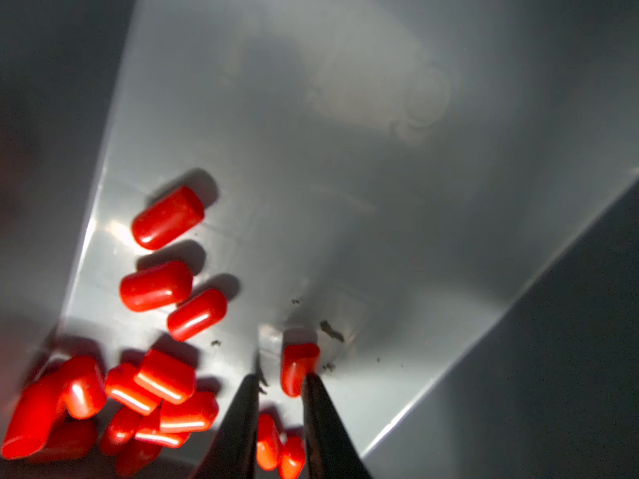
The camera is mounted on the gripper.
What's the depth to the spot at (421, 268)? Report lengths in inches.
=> About 3.4 in
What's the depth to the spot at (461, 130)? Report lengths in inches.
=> About 2.8 in
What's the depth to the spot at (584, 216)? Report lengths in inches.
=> About 3.4 in
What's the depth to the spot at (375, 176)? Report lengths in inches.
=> About 2.8 in
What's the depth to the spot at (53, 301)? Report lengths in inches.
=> About 2.6 in
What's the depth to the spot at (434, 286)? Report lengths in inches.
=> About 3.5 in
